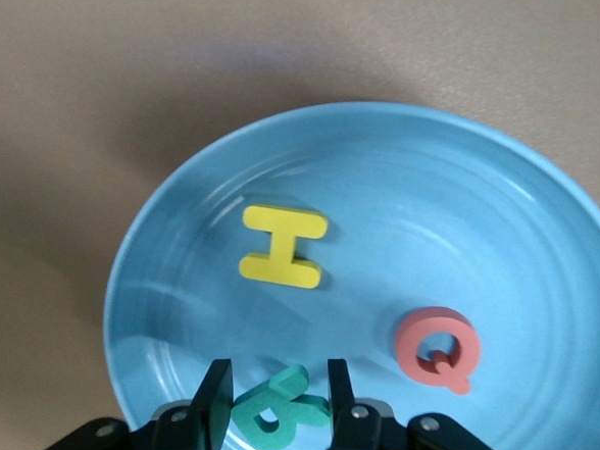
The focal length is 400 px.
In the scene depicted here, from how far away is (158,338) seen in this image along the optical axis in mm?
168

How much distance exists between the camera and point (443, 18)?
0.431 feet

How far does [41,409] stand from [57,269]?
0.276 ft

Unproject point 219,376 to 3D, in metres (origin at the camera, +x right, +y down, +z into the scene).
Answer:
(-0.029, 0.055, 0.142)

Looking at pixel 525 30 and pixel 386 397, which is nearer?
pixel 525 30

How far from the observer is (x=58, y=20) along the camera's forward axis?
0.485 feet

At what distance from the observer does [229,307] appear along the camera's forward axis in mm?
167

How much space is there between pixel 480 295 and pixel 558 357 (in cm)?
4.0

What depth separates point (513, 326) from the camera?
0.153 metres

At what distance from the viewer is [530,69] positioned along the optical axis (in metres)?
0.132

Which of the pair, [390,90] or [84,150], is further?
[84,150]

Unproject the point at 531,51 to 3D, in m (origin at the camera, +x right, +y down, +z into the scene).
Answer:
(0.077, -0.058, 0.131)

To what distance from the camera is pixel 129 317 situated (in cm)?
15.7

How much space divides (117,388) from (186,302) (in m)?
0.044

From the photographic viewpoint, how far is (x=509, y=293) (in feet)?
0.493

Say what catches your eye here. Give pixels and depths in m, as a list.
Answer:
- blue plate [548, 221]: 0.133 m

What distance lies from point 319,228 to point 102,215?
94mm

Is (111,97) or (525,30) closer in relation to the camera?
(525,30)
